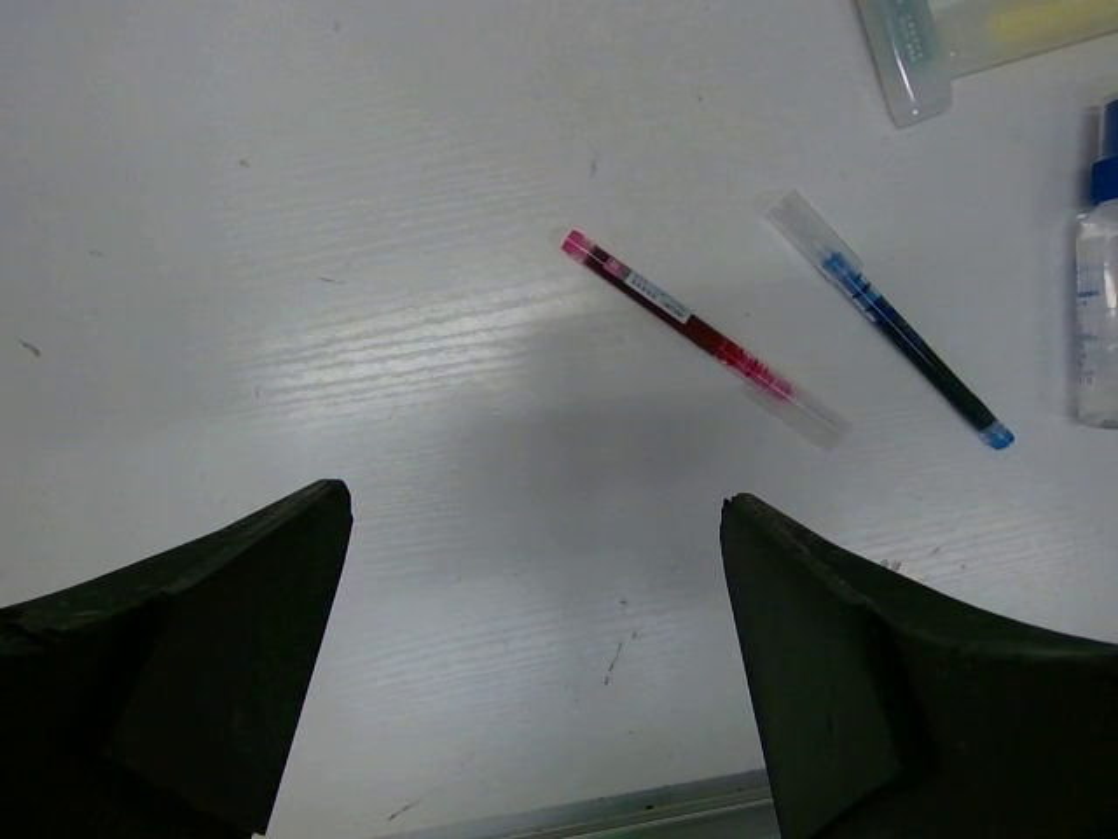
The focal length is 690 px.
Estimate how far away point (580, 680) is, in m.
0.302
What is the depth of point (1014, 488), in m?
0.296
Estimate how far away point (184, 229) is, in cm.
27.7
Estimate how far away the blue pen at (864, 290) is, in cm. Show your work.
Physical size ~ 14.2 cm
Edges: (779, 201), (1010, 442)
Size in pixels = sqrt((1010 - 779)**2 + (442 - 201)**2) = 334 px
Depth = focal length * physical size / size in pixels = 690 * 14.2 / 334 = 29.3 cm
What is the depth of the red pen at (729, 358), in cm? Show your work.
Physical size ~ 14.1 cm
Edges: (566, 241), (838, 437)
Size in pixels = sqrt((838 - 566)**2 + (437 - 241)**2) = 335 px
Depth = focal length * physical size / size in pixels = 690 * 14.1 / 335 = 29.0 cm
